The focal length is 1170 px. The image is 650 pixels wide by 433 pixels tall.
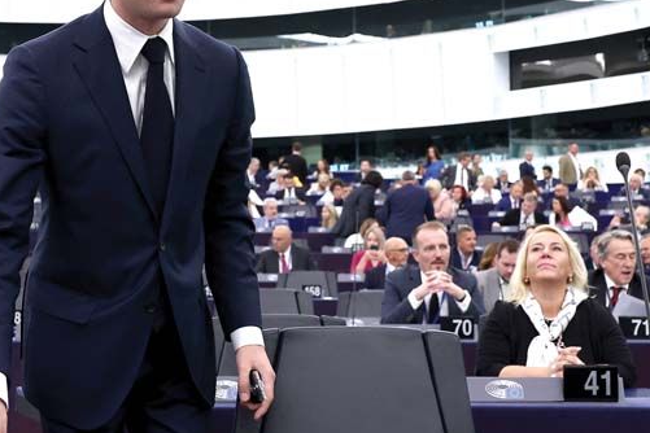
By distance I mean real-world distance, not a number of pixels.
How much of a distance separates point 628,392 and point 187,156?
2.10 meters

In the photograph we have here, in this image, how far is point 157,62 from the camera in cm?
203

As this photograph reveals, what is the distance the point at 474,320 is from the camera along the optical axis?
5866mm

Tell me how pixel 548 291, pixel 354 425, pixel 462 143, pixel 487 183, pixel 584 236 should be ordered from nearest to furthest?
1. pixel 354 425
2. pixel 548 291
3. pixel 584 236
4. pixel 487 183
5. pixel 462 143

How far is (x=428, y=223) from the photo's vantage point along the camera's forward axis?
6.00 m

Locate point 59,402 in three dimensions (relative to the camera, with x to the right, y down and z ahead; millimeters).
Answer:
(-445, 312, 1956)

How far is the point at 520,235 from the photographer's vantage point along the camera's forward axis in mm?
10600

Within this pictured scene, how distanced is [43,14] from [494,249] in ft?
62.5

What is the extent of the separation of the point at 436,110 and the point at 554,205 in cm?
1063

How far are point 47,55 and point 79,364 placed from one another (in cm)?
53

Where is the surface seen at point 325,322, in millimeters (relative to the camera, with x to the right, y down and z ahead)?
(-2, 411, 4634)

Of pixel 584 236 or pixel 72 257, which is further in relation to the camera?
pixel 584 236

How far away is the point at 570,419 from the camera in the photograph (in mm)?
3176

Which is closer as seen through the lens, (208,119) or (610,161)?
(208,119)

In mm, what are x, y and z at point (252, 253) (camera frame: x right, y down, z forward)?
(-136, 69, 2199)

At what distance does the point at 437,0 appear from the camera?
2245 centimetres

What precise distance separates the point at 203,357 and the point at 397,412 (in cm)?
47

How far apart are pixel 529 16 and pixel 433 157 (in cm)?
479

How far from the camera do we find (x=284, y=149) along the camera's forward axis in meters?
24.0

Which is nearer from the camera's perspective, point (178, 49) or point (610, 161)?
point (178, 49)

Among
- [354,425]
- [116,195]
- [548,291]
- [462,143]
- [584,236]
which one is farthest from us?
[462,143]

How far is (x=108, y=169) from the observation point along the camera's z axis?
1944mm

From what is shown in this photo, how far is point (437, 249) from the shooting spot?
5.85 m
